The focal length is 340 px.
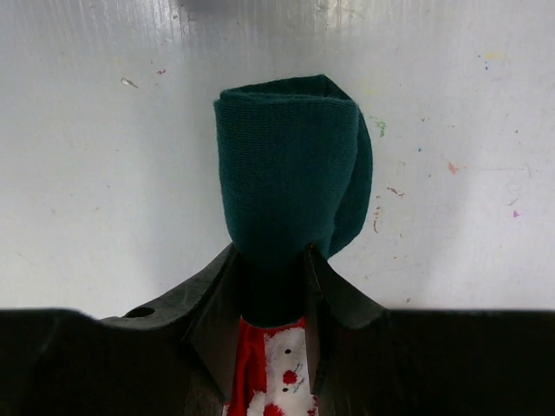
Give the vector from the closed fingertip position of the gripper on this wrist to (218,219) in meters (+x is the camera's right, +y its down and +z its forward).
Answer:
(-0.026, -0.012, 0.014)

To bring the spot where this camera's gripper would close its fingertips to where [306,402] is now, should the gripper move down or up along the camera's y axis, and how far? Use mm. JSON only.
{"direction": "down", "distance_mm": 95}

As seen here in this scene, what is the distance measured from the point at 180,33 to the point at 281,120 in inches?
2.50

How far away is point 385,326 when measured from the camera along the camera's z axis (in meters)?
0.033

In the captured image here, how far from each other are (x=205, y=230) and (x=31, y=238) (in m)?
0.087

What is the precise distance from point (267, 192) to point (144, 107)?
0.233 ft

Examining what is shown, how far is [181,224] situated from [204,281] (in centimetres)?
7.3

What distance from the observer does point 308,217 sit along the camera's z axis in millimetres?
123

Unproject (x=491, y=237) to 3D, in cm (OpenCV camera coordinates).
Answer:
(10.3, 1.6, 16.8)

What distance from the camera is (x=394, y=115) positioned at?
0.480 ft

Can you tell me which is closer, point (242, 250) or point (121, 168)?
point (242, 250)

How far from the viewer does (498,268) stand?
17.5 cm

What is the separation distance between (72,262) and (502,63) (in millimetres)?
218

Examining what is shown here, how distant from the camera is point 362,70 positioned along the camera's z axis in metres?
0.139

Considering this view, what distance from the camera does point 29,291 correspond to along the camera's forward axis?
0.178m

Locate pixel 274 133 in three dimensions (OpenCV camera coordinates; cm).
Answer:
(-0.3, -2.3, 10.8)

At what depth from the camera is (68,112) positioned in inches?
5.68

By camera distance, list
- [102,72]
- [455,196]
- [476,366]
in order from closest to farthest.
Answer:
[476,366] < [102,72] < [455,196]

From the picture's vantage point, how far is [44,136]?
0.148 meters

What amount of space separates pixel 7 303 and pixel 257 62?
0.182 m

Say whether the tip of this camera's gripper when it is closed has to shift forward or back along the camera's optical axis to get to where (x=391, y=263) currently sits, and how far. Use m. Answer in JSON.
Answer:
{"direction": "forward", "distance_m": 0.024}

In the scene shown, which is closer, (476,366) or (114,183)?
(476,366)

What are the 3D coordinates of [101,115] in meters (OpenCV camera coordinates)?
(-0.079, -0.039, 0.145)

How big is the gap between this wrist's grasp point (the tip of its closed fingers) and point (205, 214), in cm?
3.8

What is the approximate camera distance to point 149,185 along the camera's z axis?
0.514ft

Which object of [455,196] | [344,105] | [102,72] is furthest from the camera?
[455,196]
